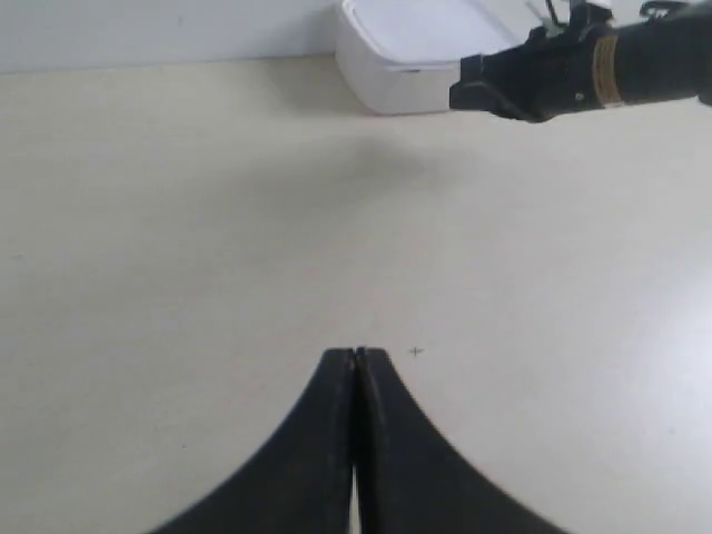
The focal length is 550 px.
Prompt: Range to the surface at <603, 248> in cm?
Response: 48.6 cm.

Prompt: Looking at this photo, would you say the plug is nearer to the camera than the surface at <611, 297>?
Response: No plug in view, so I can't say.

